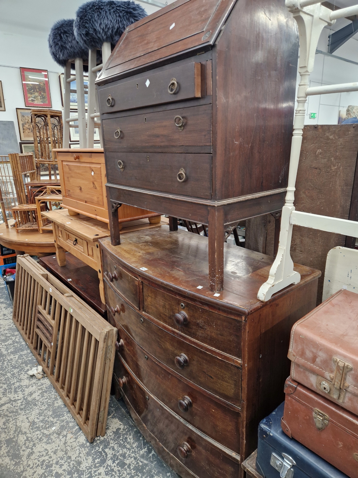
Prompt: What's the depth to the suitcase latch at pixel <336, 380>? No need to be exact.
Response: 0.77 meters.

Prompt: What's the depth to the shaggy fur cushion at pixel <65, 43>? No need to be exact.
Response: 1.74 meters.

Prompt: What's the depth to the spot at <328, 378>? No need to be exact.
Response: 0.79 meters.

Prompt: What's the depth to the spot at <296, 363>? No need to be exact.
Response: 0.84 meters.

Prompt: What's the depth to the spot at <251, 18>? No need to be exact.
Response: 0.86 meters.

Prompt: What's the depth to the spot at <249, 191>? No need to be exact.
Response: 0.96 meters.

